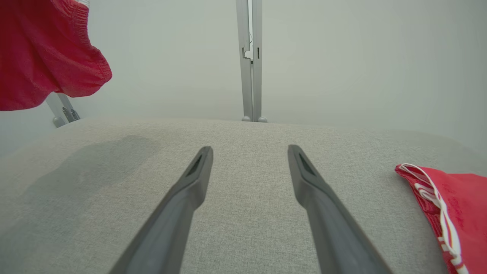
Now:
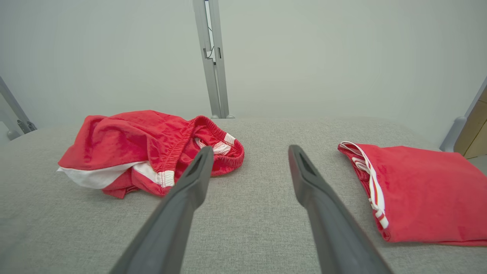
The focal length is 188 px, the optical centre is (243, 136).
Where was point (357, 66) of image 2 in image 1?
[410, 73]
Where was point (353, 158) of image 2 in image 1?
[416, 184]
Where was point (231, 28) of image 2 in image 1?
[273, 27]
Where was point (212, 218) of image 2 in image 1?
[254, 237]
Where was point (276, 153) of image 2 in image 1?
[322, 169]
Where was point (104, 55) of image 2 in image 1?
[145, 51]
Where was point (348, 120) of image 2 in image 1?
[402, 135]
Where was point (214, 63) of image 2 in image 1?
[252, 62]
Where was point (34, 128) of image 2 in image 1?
[77, 116]
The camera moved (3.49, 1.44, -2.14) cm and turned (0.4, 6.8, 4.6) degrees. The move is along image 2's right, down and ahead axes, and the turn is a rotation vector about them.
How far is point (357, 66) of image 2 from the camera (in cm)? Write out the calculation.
In image 1: (410, 73)
Lens distortion: too large to triangulate
Depth by eye ≈ 64.7 cm
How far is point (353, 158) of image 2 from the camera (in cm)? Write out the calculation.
In image 1: (416, 184)
Lens distortion: too large to triangulate
Depth by eye ≈ 29.1 cm
